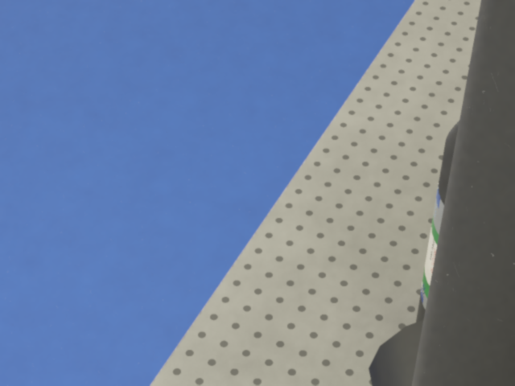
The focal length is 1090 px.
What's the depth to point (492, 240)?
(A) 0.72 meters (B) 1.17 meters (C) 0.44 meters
C
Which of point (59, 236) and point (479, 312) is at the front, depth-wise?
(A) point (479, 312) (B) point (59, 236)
A
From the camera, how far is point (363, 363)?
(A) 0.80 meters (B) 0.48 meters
A
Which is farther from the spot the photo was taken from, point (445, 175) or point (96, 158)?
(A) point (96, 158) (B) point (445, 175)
A
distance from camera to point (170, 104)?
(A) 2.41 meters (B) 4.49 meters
A
